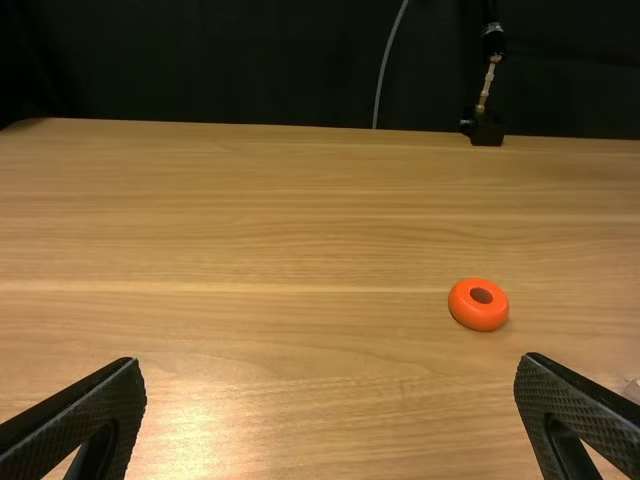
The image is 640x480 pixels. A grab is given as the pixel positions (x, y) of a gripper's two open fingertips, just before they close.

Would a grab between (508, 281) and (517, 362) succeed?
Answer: No

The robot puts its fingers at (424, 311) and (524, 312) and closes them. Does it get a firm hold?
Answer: Yes

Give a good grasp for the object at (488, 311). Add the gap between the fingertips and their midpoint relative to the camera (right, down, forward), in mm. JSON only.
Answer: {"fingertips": [[434, 294], [519, 330]], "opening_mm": 65, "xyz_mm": [115, 56, 294]}

